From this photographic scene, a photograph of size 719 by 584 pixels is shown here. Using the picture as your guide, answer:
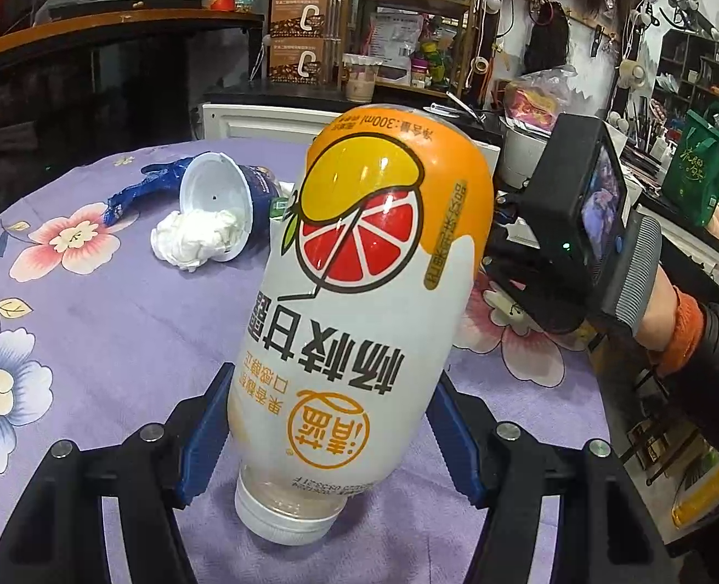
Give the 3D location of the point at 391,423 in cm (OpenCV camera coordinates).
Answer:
(0.8, 3.1, 7.5)

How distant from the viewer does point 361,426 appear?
0.073 m

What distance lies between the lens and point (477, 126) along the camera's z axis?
708 millimetres

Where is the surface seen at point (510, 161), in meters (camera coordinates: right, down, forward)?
(0.368, -0.305, 0.705)

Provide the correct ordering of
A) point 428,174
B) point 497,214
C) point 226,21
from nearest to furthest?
point 428,174, point 497,214, point 226,21

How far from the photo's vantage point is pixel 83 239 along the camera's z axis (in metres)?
0.266

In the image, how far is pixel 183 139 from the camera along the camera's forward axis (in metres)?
1.224

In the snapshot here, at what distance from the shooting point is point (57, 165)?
34.59 inches

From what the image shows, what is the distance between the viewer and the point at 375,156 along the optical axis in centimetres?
6.8

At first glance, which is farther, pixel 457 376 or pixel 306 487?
pixel 457 376

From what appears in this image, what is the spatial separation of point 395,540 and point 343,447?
108 mm

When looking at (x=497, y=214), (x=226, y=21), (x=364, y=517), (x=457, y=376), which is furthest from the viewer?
(x=226, y=21)

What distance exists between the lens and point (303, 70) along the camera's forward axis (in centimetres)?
88.9

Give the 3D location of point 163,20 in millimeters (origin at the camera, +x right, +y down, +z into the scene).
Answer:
(-436, -627, 481)

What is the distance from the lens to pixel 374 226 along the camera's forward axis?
0.225 ft

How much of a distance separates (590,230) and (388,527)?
179 millimetres

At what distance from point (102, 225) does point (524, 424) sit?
17.09 inches

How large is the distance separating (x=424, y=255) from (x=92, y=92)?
1621 mm

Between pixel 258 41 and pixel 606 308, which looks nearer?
pixel 606 308

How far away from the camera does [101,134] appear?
40.48 inches

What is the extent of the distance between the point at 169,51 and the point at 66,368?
1.420 meters

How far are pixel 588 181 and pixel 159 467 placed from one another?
0.198 m

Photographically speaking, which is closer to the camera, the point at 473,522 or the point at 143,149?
the point at 473,522
